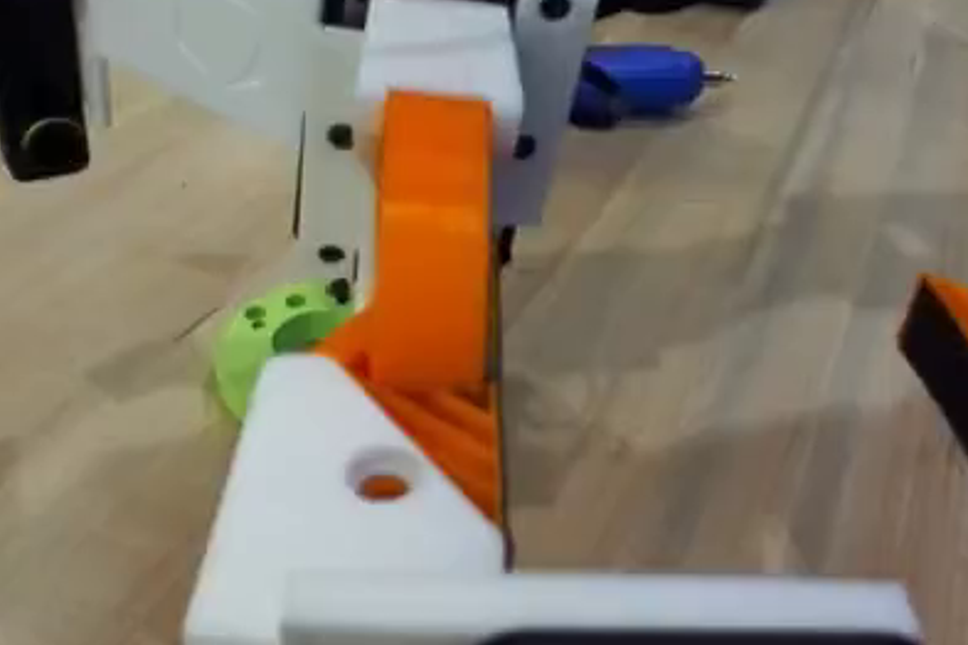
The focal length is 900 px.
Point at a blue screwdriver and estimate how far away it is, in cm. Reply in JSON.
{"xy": [641, 80], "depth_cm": 59.1}
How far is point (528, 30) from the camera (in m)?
0.223
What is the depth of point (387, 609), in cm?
10.3
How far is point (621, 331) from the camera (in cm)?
44.1
